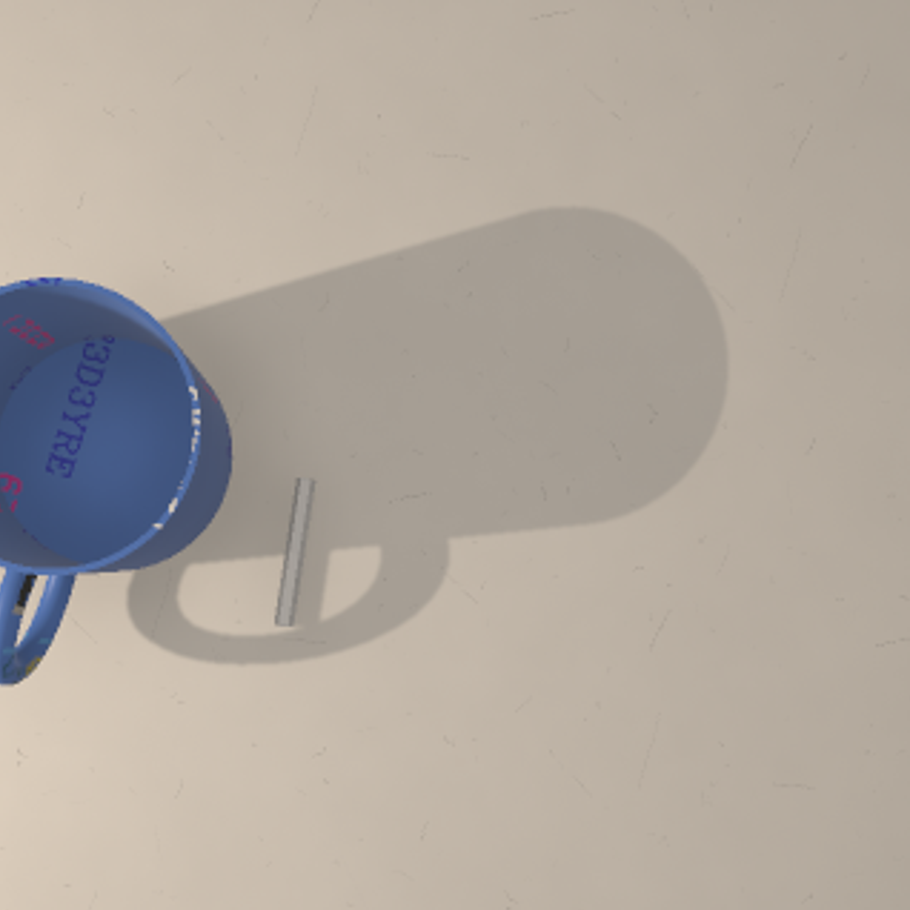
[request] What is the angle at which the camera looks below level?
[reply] 82 deg
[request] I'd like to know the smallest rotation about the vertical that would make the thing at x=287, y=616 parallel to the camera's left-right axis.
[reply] 82 deg
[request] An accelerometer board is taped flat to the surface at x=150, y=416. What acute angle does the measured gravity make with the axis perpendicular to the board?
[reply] 0 deg
